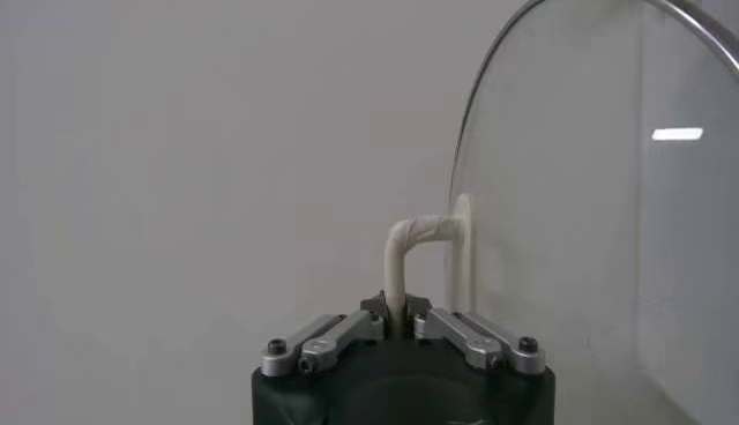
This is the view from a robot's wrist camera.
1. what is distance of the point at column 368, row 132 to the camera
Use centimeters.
about 47.9 cm
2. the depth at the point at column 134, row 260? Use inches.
about 20.1 in
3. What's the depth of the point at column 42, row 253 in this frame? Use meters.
about 0.525 m
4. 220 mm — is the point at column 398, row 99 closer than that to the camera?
no
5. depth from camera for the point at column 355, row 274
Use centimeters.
about 50.1 cm
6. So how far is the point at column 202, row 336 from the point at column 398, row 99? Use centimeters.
about 41.3 cm
